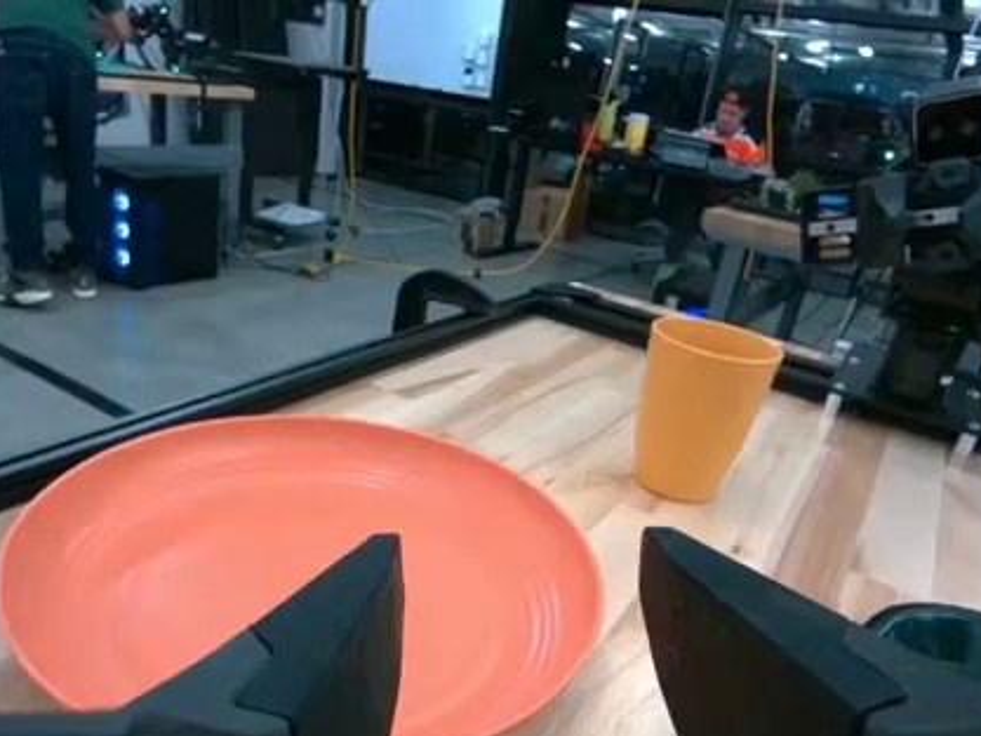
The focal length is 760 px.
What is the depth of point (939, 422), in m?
0.644
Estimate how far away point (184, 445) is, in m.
0.406
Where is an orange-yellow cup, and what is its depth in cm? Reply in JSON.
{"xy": [711, 363], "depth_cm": 43.6}
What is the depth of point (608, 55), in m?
3.852
